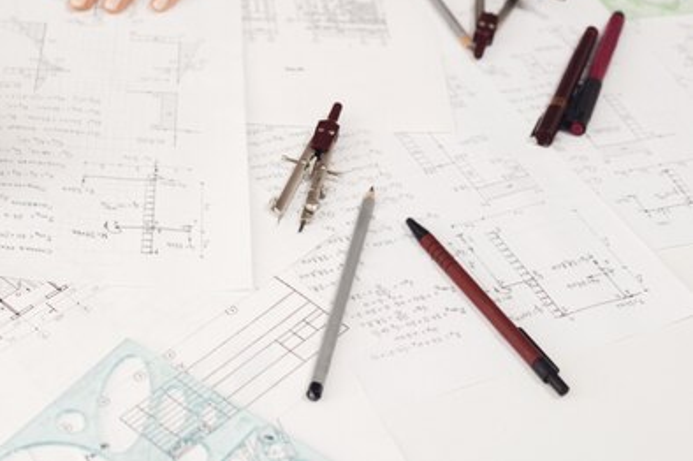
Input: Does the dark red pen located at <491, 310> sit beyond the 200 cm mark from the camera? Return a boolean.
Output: false
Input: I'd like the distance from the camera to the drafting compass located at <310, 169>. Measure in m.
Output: Its depth is about 1.016 m.
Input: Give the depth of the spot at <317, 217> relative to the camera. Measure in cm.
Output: Roughly 99.7 cm from the viewpoint.
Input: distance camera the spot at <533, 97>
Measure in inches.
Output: About 42.8 in from the camera.
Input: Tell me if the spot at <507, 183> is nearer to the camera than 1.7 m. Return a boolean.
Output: true
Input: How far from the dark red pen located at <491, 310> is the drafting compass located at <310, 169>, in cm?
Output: The distance is about 14.8 cm.
